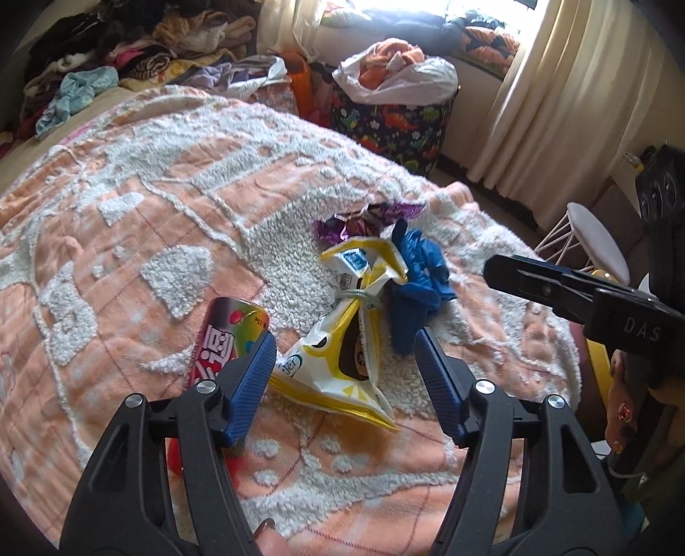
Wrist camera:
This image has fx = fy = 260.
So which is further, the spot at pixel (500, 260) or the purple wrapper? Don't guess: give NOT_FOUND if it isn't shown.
The purple wrapper.
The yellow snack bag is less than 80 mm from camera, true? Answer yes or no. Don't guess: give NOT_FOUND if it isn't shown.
No.
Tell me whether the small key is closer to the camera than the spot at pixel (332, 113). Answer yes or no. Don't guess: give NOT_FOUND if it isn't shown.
NOT_FOUND
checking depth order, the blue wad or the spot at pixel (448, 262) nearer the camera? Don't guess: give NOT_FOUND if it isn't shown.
The blue wad.
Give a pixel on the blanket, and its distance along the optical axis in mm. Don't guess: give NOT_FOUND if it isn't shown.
(128, 239), 155 mm
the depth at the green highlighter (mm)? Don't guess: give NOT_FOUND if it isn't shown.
NOT_FOUND
